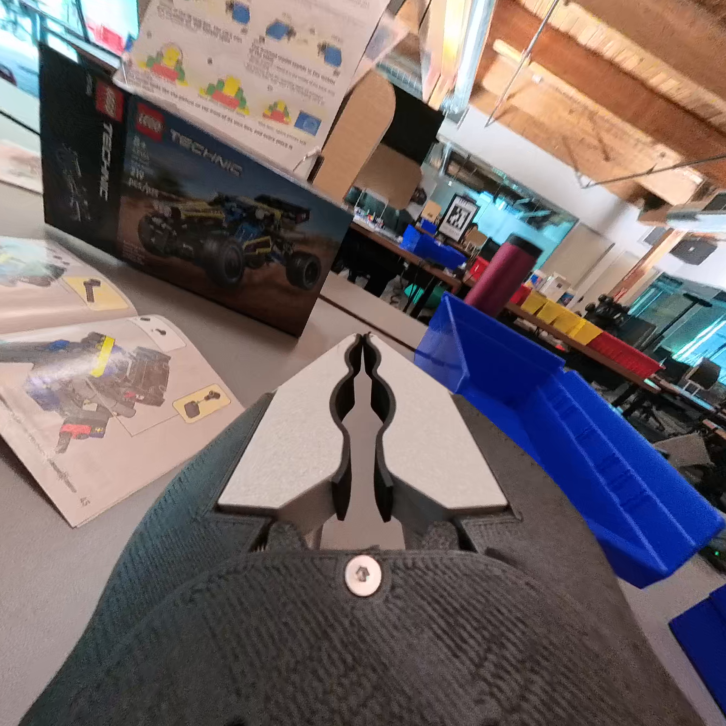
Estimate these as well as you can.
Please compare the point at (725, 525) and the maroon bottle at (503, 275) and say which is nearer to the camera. the point at (725, 525)
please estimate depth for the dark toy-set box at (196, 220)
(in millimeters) 278 mm
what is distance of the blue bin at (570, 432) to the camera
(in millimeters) 365 mm
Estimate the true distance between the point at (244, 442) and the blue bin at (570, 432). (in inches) 15.9 in
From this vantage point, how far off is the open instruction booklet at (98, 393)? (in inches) 6.6 in
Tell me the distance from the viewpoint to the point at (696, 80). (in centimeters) 292.1 cm
